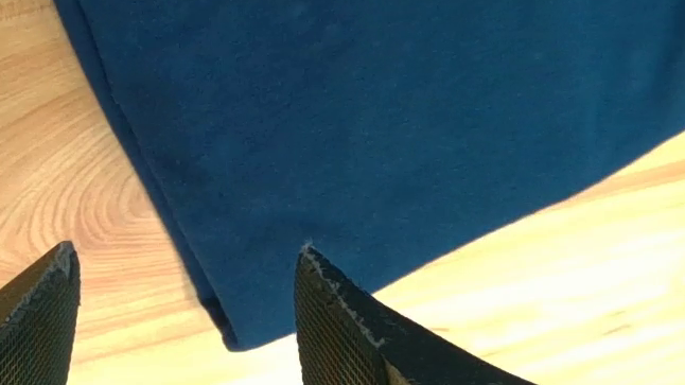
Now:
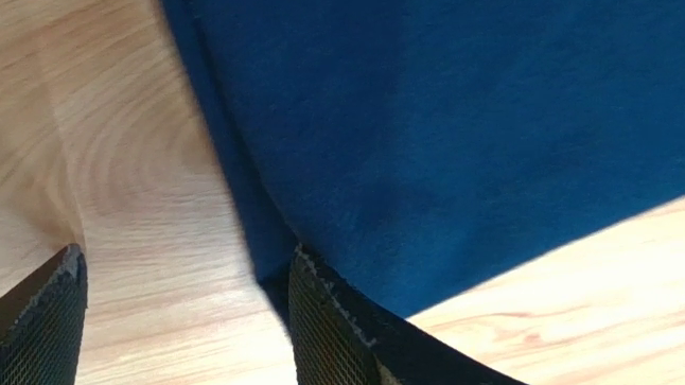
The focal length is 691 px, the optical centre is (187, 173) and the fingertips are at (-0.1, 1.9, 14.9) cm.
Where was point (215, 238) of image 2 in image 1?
[164, 267]
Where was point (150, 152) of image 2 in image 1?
[104, 203]
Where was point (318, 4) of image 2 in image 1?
[212, 89]
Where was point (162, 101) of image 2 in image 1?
[108, 165]
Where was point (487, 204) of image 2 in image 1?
[365, 228]
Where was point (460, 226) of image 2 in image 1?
[348, 247]
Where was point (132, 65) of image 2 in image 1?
[83, 140]
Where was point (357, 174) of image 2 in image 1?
[249, 208]
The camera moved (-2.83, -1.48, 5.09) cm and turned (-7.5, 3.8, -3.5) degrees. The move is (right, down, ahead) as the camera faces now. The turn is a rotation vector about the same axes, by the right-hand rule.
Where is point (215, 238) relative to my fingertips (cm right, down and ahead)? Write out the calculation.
Same point in image 1: (164, 267)
Lens distortion: small
Without the rotation = (164, 267) rotated by (7.5, -3.8, 3.5) degrees = (115, 173)
Parallax in x = 115 − 215 = -100 px
Pixels from centre = 115 − 187 = -72 px
Depth = (focal length × move right − pixels from centre × move ahead) / parallax = (691 × (-2.83) − (-72) × 5.09) / (-100) = (-1955.53 − (-366.48)) / (-100) = -1589.05 / (-100) = 15.9 cm
Right of the camera = (x − centre x) × depth / focal length = (215 − 187) × 15.9 / 691 = 0.6 cm
Down from the camera = (y − centre y) × depth / focal length = (238 − 173) × 15.9 / 691 = 1.5 cm
Offset = (right, down, depth) − fingertips = (0.6, 1.5, 15.9) − (-0.1, 1.9, 14.9) = (0.7, -0.4, 1.0) cm
Between the fingers? maybe
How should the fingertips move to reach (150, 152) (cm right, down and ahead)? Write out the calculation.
Same point in image 1: (104, 203)
Lens distortion: small
Without the rotation = (104, 203) rotated by (7.5, -3.8, 3.5) degrees = (58, 106)
Parallax in x = 58 − 150 = -92 px
Pixels from centre = 58 − 187 = -129 px
Depth = (focal length × move right − pixels from centre × move ahead) / parallax = (691 × (-2.83) − (-129) × 5.09) / (-92) = (-1955.53 − (-656.61)) / (-92) = -1298.92 / (-92) = 14.1 cm
Right of the camera = (x − centre x) × depth / focal length = (150 − 187) × 14.1 / 691 = -0.8 cm
Down from the camera = (y − centre y) × depth / focal length = (152 − 173) × 14.1 / 691 = -0.4 cm
Offset = (right, down, depth) − fingertips = (-0.8, -0.4, 14.1) − (-0.1, 1.9, 14.9) = (-0.7, -2.3, -0.8) cm
Between the fingers? no
